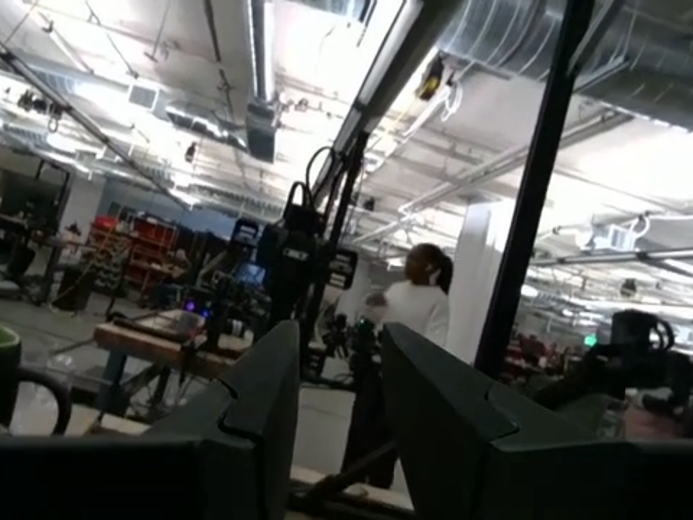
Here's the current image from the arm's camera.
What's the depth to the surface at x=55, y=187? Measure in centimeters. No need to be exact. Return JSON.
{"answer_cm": 577}
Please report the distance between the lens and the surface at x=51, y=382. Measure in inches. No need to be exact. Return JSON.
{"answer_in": 11}
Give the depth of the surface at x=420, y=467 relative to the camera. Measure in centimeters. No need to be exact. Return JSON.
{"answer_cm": 8}
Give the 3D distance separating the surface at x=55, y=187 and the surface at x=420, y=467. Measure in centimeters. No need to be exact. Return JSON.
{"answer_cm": 692}
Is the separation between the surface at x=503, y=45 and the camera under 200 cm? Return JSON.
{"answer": false}
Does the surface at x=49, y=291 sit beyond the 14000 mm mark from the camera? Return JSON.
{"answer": false}
